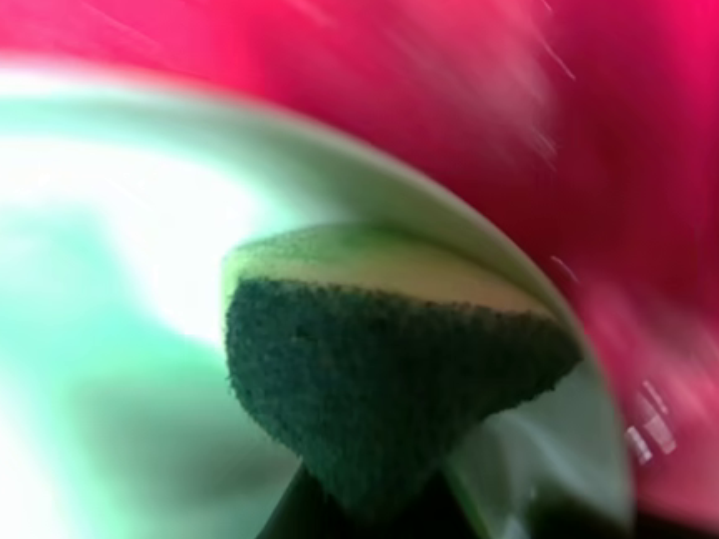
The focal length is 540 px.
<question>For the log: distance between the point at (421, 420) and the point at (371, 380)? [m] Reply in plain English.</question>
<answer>The Euclidean distance from the point at (421, 420) to the point at (371, 380) measures 0.009m.</answer>
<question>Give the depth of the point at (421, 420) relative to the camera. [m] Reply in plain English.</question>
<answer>From where the picture was taken, the point at (421, 420) is about 0.068m away.</answer>
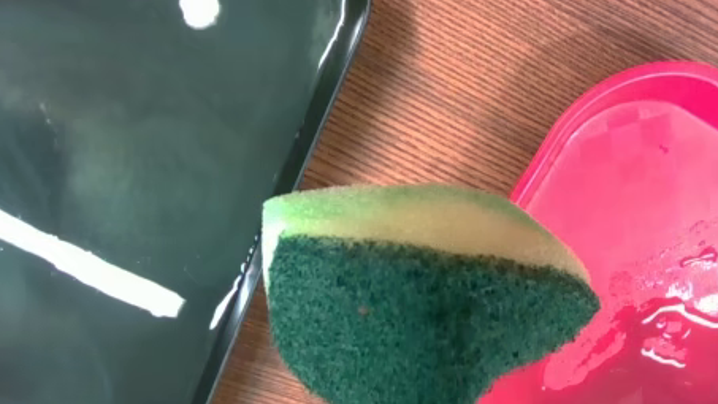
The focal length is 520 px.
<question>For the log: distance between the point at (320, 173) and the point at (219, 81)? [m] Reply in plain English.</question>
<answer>The Euclidean distance from the point at (320, 173) to the point at (219, 81) measures 0.050m.</answer>
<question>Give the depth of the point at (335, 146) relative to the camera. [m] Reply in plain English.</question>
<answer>From where the picture was taken, the point at (335, 146) is about 0.203m away.</answer>
